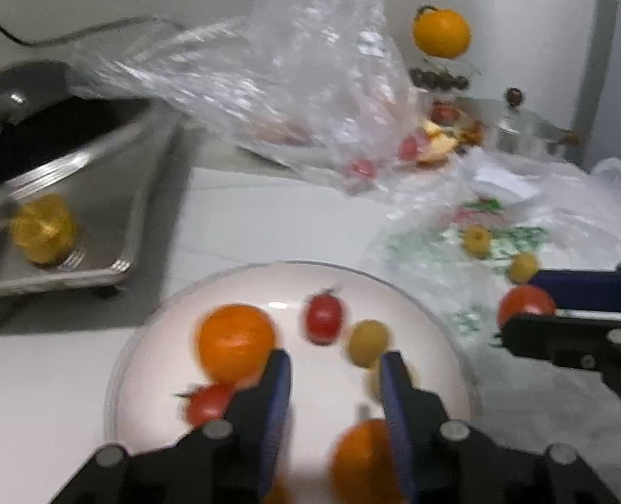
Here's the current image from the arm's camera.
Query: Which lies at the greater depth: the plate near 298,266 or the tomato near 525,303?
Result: plate
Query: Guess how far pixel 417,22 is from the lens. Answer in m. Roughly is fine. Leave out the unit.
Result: 0.49
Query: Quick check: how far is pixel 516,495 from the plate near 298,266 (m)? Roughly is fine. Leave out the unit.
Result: 0.18
